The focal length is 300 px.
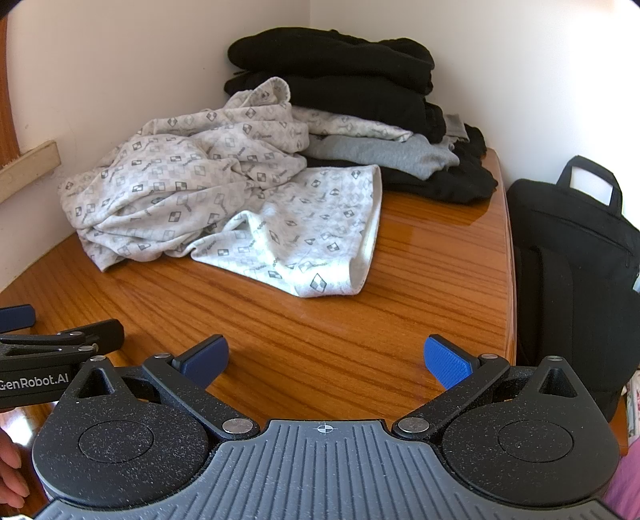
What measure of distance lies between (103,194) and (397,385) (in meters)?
0.274

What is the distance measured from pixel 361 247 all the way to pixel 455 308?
8.1 centimetres

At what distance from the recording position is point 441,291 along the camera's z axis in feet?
0.656

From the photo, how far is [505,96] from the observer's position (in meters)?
0.470

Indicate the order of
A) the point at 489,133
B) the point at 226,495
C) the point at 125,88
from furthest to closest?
the point at 489,133 → the point at 125,88 → the point at 226,495

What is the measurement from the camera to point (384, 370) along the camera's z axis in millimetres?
154

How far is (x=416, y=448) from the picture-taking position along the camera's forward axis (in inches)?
2.06

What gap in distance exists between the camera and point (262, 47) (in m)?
0.346

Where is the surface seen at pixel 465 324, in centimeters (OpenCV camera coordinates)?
(8.8, 3.1, 17.6)

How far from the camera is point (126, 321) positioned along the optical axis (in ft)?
0.574

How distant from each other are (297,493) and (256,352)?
4.97 inches

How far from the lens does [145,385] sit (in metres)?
0.077

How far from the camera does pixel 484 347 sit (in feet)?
0.531

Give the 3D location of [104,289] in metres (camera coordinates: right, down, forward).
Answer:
(-0.188, 0.011, 0.201)

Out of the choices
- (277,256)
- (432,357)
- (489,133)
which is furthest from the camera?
(489,133)

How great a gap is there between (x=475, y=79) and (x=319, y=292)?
606 mm

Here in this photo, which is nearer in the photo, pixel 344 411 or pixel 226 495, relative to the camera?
pixel 226 495

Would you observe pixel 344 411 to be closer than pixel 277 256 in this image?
Yes

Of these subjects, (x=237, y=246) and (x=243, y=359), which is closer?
(x=243, y=359)

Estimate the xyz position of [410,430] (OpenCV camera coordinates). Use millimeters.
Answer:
(18, 34, 58)

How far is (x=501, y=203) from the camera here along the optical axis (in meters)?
0.314

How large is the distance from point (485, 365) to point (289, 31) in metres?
0.483

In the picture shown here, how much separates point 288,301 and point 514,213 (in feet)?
1.997
